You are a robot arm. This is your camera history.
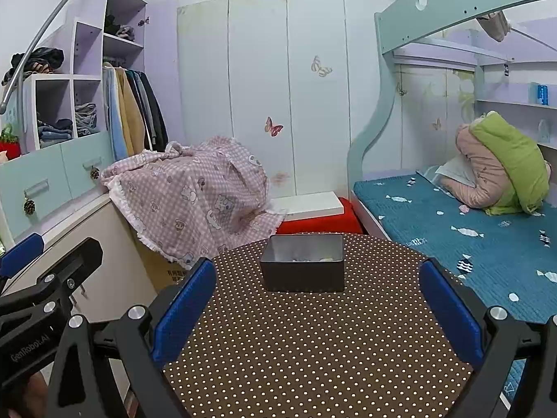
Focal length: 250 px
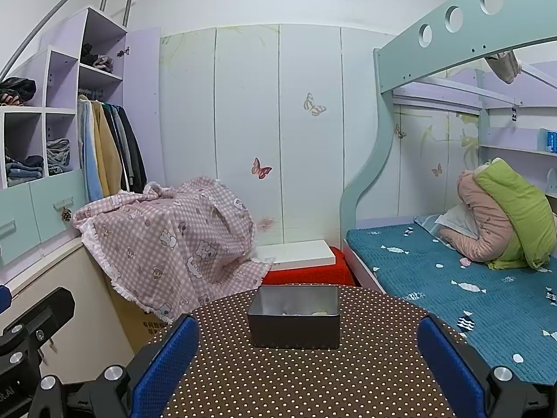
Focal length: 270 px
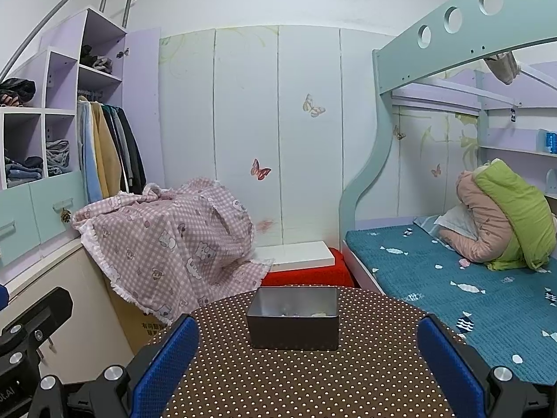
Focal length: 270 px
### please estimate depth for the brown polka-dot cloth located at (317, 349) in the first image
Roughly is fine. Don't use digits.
Thirty centimetres.

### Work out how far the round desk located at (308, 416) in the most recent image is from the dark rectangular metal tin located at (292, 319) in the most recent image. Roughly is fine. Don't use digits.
Fifteen centimetres.

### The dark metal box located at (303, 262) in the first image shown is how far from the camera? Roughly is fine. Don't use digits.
Forty centimetres.

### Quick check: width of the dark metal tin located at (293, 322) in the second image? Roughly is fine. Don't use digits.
Fourteen centimetres.

